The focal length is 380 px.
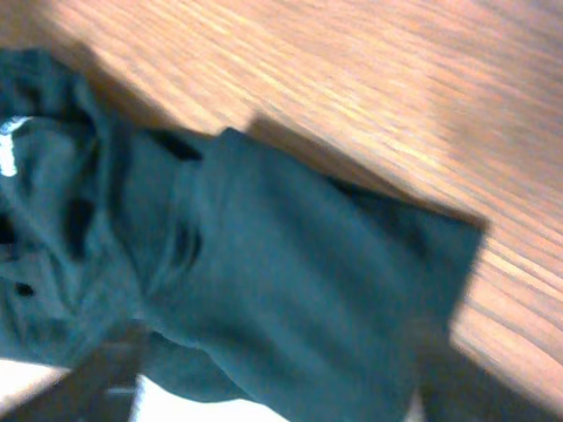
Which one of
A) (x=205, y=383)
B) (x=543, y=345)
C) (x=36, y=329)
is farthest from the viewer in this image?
(x=36, y=329)

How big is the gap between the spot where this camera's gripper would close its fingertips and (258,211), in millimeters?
147

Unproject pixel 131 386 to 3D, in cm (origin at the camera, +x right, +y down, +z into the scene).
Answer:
(-3.4, 4.0, 8.5)

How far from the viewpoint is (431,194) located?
0.222 metres

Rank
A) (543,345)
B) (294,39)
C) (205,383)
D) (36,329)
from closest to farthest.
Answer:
1. (543,345)
2. (294,39)
3. (205,383)
4. (36,329)

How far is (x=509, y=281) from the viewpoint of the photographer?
0.211 metres

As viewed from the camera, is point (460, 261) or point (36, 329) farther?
point (36, 329)

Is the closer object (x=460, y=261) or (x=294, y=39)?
(x=460, y=261)

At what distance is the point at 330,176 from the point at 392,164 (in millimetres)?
38

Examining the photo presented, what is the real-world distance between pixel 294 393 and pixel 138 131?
7.97 inches

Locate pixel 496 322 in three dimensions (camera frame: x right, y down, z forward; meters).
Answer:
(0.120, 0.062, 0.213)

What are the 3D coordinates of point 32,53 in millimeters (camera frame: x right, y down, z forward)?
(-185, -117, 276)

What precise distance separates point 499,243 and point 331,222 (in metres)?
0.093

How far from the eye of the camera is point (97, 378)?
7.0cm

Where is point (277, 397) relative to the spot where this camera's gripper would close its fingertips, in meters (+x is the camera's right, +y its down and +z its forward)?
(0.000, 0.082, 0.141)

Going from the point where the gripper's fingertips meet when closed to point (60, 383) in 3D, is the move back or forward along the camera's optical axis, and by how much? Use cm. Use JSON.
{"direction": "back", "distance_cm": 3.1}

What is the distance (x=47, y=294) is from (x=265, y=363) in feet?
0.566

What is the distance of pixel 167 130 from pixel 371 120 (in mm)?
141

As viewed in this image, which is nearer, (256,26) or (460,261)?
(460,261)

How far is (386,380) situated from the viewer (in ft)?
0.746

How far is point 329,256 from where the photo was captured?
232mm

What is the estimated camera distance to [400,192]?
0.227 m

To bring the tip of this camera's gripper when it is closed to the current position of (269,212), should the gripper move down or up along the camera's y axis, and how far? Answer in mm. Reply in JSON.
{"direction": "up", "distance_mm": 33}

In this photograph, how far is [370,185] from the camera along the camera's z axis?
232mm

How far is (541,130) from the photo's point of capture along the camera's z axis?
20.4 centimetres

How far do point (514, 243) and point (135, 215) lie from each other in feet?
0.766

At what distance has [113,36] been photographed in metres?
0.285
